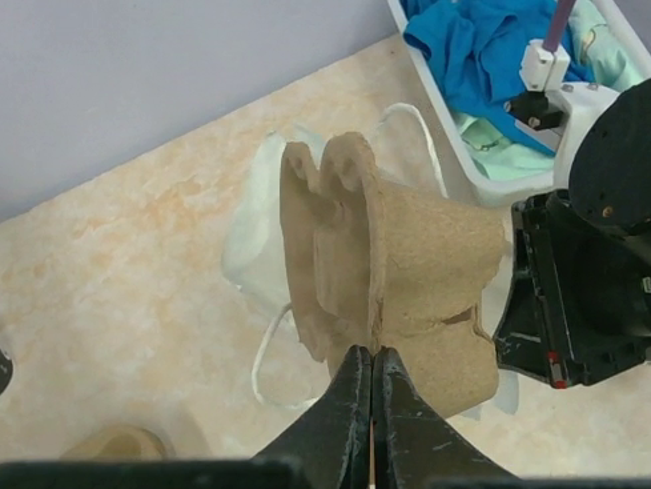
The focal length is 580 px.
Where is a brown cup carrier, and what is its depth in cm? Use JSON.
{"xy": [394, 251], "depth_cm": 14.3}
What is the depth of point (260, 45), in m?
0.728
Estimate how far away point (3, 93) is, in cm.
59.5
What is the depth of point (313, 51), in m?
0.782
